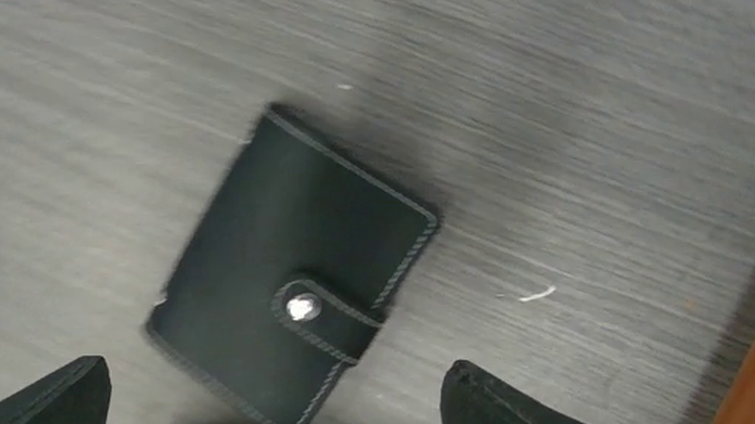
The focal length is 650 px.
Prompt: check: width of the black card holder < 0.17 metres?
A) Yes
B) No
Response: A) Yes

